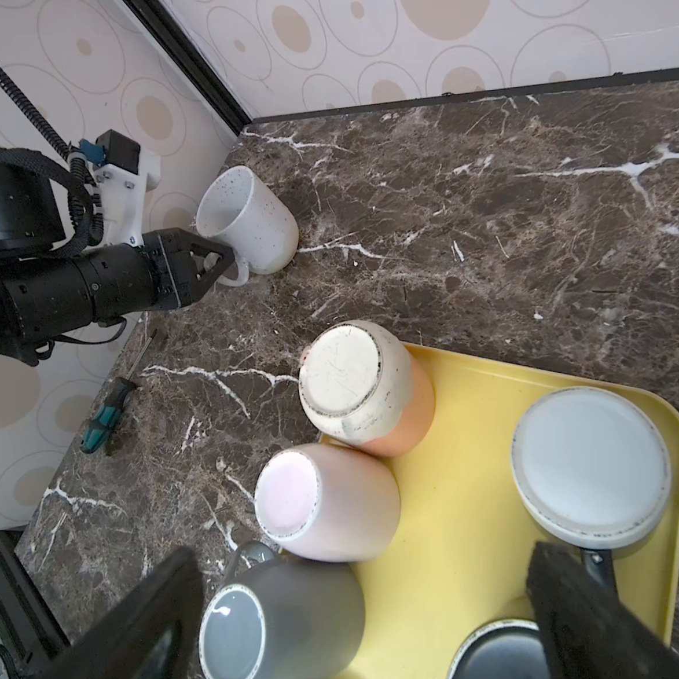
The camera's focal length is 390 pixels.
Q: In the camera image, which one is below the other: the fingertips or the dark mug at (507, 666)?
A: the dark mug at (507, 666)
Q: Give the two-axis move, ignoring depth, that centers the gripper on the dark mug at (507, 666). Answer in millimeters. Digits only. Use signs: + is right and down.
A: [66, 117]
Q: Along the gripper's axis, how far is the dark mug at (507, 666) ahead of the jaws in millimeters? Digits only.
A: 34
